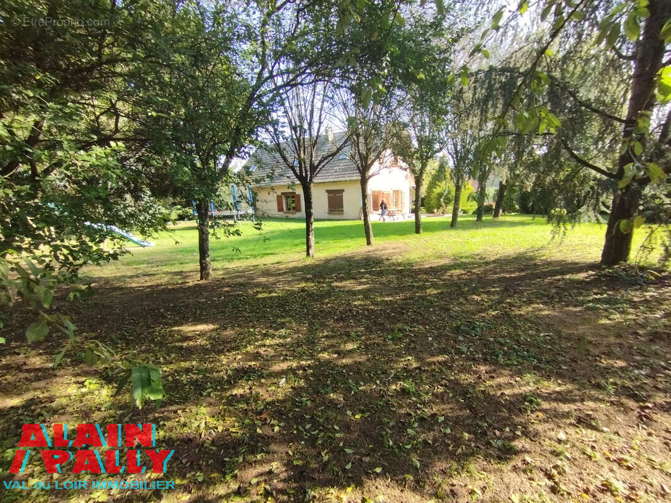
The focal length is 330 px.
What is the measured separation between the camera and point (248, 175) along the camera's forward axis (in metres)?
5.62

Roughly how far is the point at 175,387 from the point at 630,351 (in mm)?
5235

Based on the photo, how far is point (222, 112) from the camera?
4.27 m

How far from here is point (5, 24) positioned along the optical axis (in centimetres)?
297

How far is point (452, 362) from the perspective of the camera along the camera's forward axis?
12.5 feet

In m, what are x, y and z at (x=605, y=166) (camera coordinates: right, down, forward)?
(6.12, -1.92, 7.45)

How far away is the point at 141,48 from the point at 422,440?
16.4ft

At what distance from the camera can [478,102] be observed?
7.19m

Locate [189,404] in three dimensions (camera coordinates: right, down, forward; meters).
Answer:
(-1.39, 1.45, 3.11)

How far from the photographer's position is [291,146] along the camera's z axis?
33.4 feet

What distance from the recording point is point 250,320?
5242 mm

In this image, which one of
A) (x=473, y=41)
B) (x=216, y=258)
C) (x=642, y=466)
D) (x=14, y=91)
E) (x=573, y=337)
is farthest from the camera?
(x=216, y=258)

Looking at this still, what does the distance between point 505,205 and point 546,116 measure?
30632 mm

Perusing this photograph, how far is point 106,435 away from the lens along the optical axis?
268 cm

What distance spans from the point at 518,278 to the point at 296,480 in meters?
6.64

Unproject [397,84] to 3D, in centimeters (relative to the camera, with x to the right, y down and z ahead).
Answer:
(110, -296, 580)

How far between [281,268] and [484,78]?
22.2ft

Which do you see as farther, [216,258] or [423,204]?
[423,204]

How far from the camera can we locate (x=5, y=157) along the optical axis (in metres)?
2.68

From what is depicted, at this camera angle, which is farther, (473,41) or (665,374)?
(473,41)

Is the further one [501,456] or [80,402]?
[80,402]

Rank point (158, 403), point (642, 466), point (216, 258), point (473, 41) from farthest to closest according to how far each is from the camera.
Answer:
point (216, 258) > point (473, 41) > point (642, 466) > point (158, 403)

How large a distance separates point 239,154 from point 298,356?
3.22 metres
